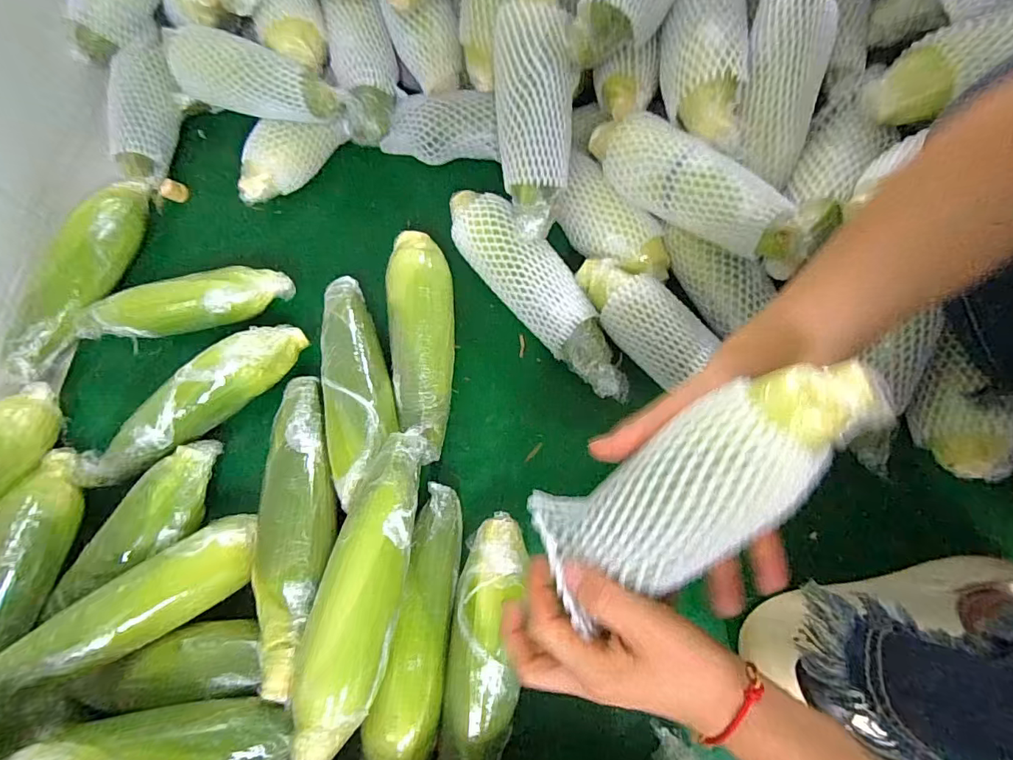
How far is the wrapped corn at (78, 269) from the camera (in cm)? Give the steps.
Edge pixels: (140, 182), (11, 374)
Actual size: about 24.2 cm
Size in pixels = sqrt((140 - 11)^2 + (374 - 182)^2) = 231 px
Focal length: about 500 px
Distance from the camera = focal length * actual size / size in pixels = 500 * 24.2 / 231 = 52.4 cm
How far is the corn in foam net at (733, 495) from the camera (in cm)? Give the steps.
Edge pixels: (550, 572), (881, 384)
Actual size: about 20.8 cm
Size in pixels = sqrt((881 - 550)^2 + (572 - 384)^2) = 381 px
Distance from the camera = focal length * actual size / size in pixels = 500 * 20.8 / 381 = 27.3 cm
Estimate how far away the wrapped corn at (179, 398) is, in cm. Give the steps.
Edge pixels: (77, 481), (302, 330)
Actual size: about 26.0 cm
Size in pixels = sqrt((302 - 77)^2 + (481 - 330)^2) = 271 px
Distance from the camera = focal length * actual size / size in pixels = 500 * 26.0 / 271 = 48.0 cm
